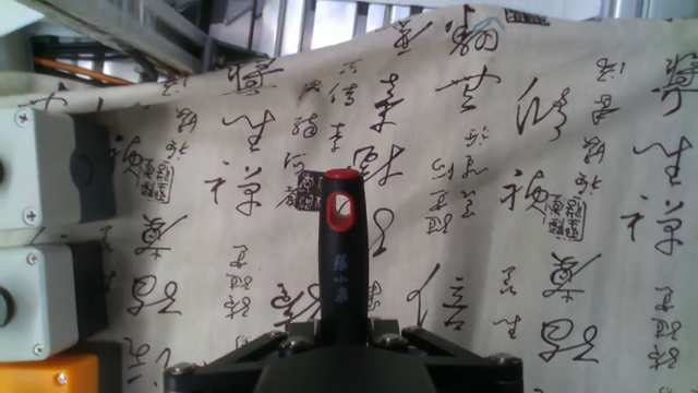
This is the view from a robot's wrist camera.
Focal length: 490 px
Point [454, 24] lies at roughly 349 mm from the camera.
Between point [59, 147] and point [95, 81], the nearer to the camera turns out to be point [59, 147].
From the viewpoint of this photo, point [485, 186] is 357 mm away.
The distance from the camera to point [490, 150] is 351 mm.
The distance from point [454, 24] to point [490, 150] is 92 mm.
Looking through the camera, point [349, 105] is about 366 mm away.
